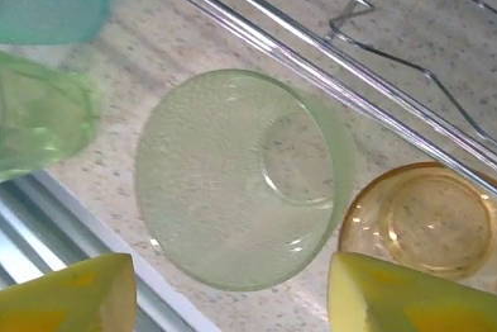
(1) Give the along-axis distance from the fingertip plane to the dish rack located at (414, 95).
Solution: 16.6cm
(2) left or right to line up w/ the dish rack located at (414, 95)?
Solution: right
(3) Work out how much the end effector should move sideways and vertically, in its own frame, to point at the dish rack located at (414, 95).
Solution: right 9.9cm; down 4.4cm
